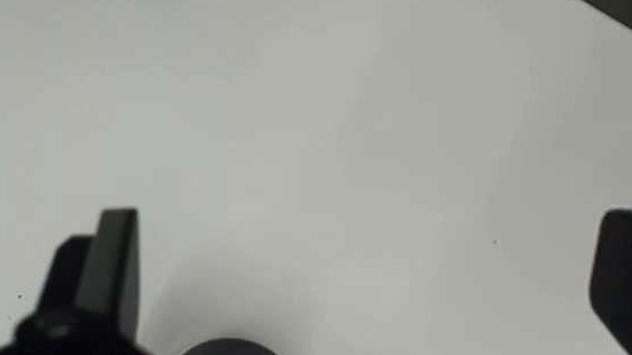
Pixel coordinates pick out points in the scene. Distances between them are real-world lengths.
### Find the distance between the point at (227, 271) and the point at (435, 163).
12.7 centimetres

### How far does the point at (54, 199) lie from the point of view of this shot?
45.3 centimetres

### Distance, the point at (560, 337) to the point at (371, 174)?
13.6 centimetres

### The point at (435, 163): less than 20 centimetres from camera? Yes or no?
no

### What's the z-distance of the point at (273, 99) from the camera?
44.4 centimetres

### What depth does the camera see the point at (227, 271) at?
46.5 centimetres

